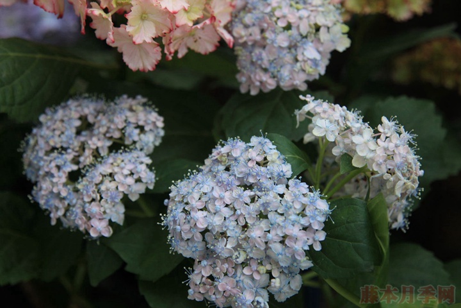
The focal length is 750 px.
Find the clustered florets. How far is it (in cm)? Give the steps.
Pixel: (91, 160)
Opposite edges: (47, 210), (145, 99)
Size in pixels = √((145 - 47)² + (210 - 99)²) = 148 px
Real size ≈ 13.0 cm
Depth = focal length × real size / size in pixels = 750 × 13.0 / 148 = 65.9 cm
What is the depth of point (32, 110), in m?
0.70
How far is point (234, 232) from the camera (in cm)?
56.4
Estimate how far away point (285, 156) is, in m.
0.61
